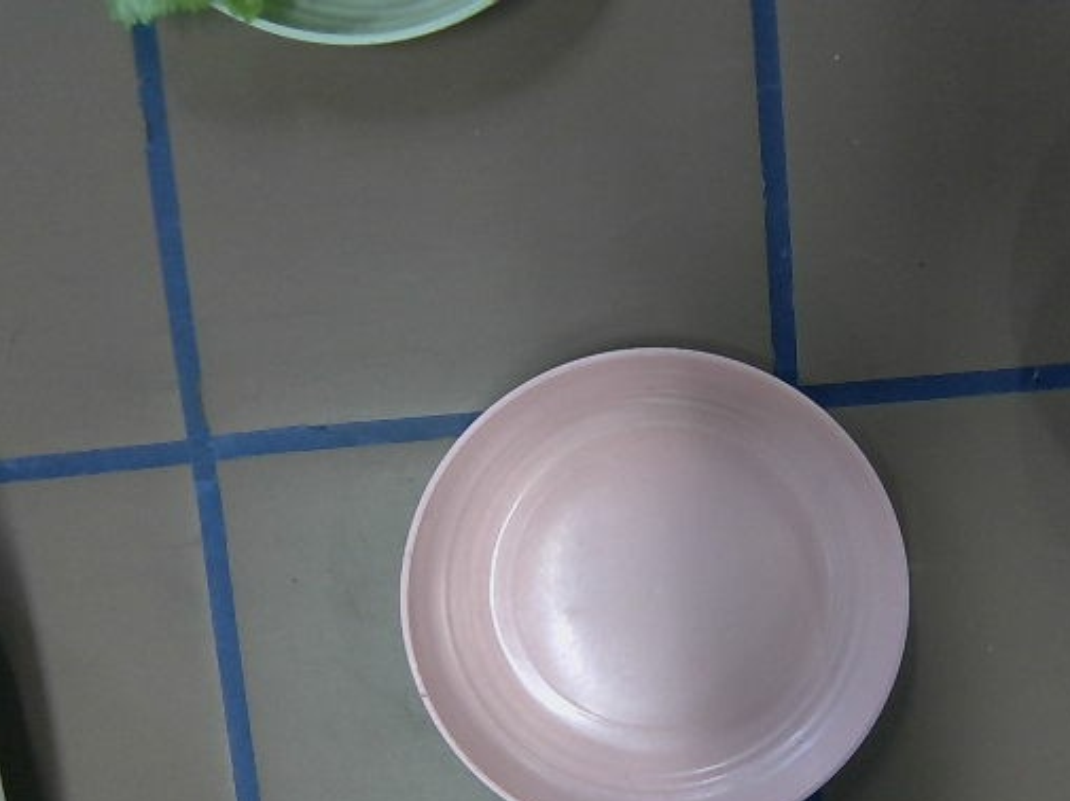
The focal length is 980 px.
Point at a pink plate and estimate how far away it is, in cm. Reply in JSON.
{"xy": [653, 571], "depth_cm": 41.3}
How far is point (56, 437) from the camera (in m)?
0.405
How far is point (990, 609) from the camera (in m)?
0.417
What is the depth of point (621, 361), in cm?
38.2
